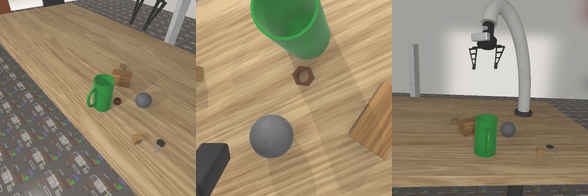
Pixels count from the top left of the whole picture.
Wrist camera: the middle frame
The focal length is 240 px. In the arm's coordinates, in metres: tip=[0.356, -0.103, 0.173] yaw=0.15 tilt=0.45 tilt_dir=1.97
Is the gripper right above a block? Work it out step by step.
Block: pixel (384, 119)
Going straight down, the gripper lands at: (345, 113)
Offset right in the image ~ 0.047 m
Offset up in the image ~ -0.004 m
Image right, in the arm's axes = (cos(yaw), sin(yaw)) = (cos(0.15), sin(0.15)) = (0.989, 0.149)
Image up, in the arm's axes = (-sin(yaw), cos(yaw)) = (-0.149, 0.989)
Move = offset right * image right + offset up * image up = 0.047 * (0.989, 0.149) + (-0.004) * (-0.149, 0.989) = (0.047, 0.003) m
New position = tip + move = (0.356, -0.103) + (0.047, 0.003) = (0.403, -0.100) m
Distance to move = sqrt(0.047**2 + 0.003**2) = 0.047 m
Lined up (within 0.02 m)? 0.047 >= 0.02, so no
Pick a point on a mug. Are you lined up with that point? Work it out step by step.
Mug: pixel (292, 23)
Going straight down, the gripper lands at: (345, 113)
Offset right in the image ~ -0.075 m
Offset up in the image ~ 0.126 m
Image right, in the arm's axes = (cos(yaw), sin(yaw)) = (cos(0.15), sin(0.15)) = (0.989, 0.149)
Image up, in the arm's axes = (-sin(yaw), cos(yaw)) = (-0.149, 0.989)
Move = offset right * image right + offset up * image up = -0.075 * (0.989, 0.149) + 0.126 * (-0.149, 0.989) = (-0.093, 0.113) m
New position = tip + move = (0.356, -0.103) + (-0.093, 0.113) = (0.263, 0.010) m
Distance to move = sqrt((-0.093)**2 + 0.113**2) = 0.146 m
Lined up (within 0.02 m)? 0.146 >= 0.02, so no
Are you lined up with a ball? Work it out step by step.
Ball: pixel (271, 136)
Going straight down, the gripper lands at: (345, 113)
Offset right in the image ~ -0.087 m
Offset up in the image ~ -0.025 m
Image right, in the arm's axes = (cos(yaw), sin(yaw)) = (cos(0.15), sin(0.15)) = (0.989, 0.149)
Image up, in the arm's axes = (-sin(yaw), cos(yaw)) = (-0.149, 0.989)
Move = offset right * image right + offset up * image up = -0.087 * (0.989, 0.149) + (-0.025) * (-0.149, 0.989) = (-0.082, -0.038) m
New position = tip + move = (0.356, -0.103) + (-0.082, -0.038) = (0.274, -0.141) m
Distance to move = sqrt((-0.082)**2 + (-0.038)**2) = 0.090 m
Lined up (within 0.02 m)? 0.090 >= 0.02, so no
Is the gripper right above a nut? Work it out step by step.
Nut: pixel (298, 73)
Going straight down, the gripper lands at: (345, 113)
Offset right in the image ~ -0.064 m
Offset up in the image ~ 0.055 m
Image right, in the arm's axes = (cos(yaw), sin(yaw)) = (cos(0.15), sin(0.15)) = (0.989, 0.149)
Image up, in the arm's axes = (-sin(yaw), cos(yaw)) = (-0.149, 0.989)
Move = offset right * image right + offset up * image up = -0.064 * (0.989, 0.149) + 0.055 * (-0.149, 0.989) = (-0.071, 0.045) m
New position = tip + move = (0.356, -0.103) + (-0.071, 0.045) = (0.285, -0.058) m
Distance to move = sqrt((-0.071)**2 + 0.045**2) = 0.084 m
Lined up (within 0.02 m)? 0.084 >= 0.02, so no
